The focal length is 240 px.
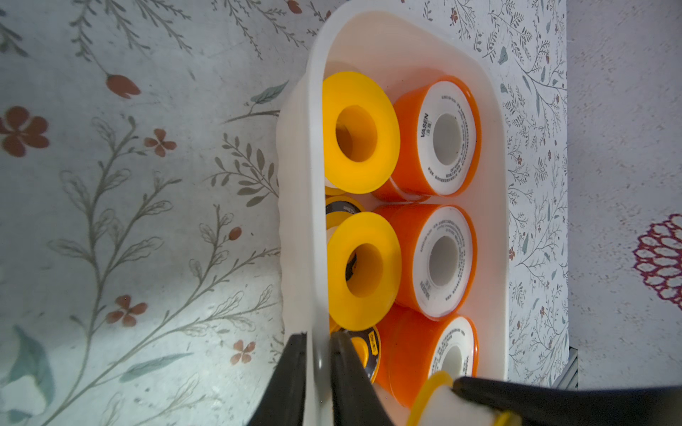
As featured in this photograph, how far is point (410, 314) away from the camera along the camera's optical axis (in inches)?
5.97

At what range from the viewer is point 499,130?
16.5 cm

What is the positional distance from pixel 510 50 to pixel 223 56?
382 mm

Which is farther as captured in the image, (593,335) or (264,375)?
(593,335)

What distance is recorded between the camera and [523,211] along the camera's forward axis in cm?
36.1

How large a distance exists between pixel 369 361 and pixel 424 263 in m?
0.082

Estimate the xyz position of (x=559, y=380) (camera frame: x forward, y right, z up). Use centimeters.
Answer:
(47.7, 47.2, -31.7)

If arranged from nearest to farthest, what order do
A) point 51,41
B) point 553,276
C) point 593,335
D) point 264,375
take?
point 51,41 < point 264,375 < point 553,276 < point 593,335

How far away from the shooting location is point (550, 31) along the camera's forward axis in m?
0.397

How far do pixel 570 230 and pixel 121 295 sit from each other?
75.5 centimetres

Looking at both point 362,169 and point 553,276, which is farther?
point 553,276

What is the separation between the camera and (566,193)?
476 millimetres

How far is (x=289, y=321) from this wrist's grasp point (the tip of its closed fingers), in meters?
0.046

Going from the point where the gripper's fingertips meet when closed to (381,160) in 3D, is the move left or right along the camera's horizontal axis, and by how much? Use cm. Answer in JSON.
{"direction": "right", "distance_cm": 3.0}

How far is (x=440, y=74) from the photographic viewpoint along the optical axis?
15.6cm

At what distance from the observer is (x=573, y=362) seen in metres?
0.522

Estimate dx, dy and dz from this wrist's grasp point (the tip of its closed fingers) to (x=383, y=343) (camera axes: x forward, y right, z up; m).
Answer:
(0.057, 0.037, -0.029)

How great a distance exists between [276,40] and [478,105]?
14.0 centimetres

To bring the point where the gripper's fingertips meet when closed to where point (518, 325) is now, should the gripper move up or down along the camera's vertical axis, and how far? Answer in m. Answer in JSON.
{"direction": "down", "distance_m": 0.112}

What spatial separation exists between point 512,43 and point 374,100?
339 millimetres

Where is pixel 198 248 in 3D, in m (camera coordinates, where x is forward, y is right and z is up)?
(0.125, -0.066, -0.018)

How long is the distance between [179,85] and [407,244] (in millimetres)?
147

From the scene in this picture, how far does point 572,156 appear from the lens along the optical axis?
507 millimetres

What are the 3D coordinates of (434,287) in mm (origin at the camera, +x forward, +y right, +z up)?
(146, 67, -44)

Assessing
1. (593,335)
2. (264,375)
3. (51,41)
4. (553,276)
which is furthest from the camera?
(593,335)

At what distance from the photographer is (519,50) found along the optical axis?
33.5 cm
